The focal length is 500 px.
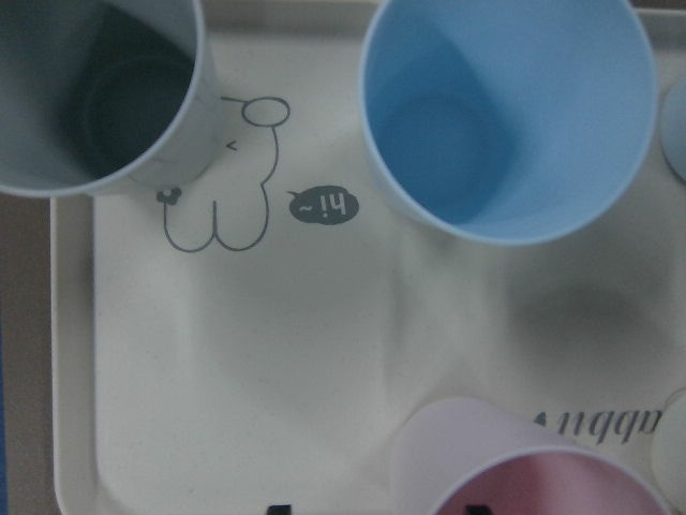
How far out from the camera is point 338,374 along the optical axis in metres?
0.21

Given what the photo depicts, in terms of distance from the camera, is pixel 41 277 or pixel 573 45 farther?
pixel 41 277

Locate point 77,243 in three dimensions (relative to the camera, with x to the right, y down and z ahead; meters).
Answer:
(-0.105, -0.007, 0.196)

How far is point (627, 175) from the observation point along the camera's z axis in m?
0.13

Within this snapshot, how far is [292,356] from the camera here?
0.673 feet

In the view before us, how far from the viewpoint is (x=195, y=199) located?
0.658ft

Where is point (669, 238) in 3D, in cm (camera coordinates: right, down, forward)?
(14.0, -0.9, 21.3)

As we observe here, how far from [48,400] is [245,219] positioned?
0.11 meters

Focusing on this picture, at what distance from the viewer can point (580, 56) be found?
0.14 m

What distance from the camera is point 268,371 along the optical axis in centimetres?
20.4

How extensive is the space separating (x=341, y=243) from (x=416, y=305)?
0.133ft

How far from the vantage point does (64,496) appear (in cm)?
19.2

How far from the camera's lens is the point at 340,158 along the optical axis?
204 millimetres

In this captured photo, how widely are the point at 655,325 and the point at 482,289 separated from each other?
0.08 metres

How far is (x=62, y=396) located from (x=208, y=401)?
56mm

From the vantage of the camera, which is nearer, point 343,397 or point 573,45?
point 573,45

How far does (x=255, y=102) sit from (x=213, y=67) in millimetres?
25

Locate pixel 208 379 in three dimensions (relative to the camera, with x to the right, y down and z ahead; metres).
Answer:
(-0.055, 0.048, 0.203)

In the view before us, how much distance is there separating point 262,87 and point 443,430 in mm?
147

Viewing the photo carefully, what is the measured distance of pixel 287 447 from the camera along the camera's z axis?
0.21 m
